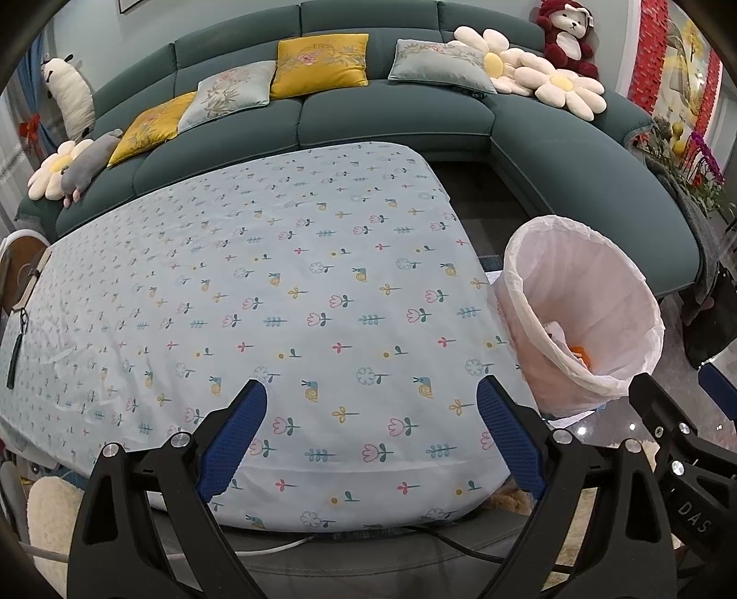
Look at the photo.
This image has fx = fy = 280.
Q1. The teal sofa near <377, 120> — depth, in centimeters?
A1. 79.6 centimeters.

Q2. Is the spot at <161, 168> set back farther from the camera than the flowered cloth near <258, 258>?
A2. Yes.

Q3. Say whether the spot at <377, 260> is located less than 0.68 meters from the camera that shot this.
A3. Yes.

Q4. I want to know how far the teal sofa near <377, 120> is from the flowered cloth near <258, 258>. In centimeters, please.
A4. 72.8 centimeters.

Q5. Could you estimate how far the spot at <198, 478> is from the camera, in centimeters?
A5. 5.7 centimeters.

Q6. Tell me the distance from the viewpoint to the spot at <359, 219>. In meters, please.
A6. 0.358 meters.

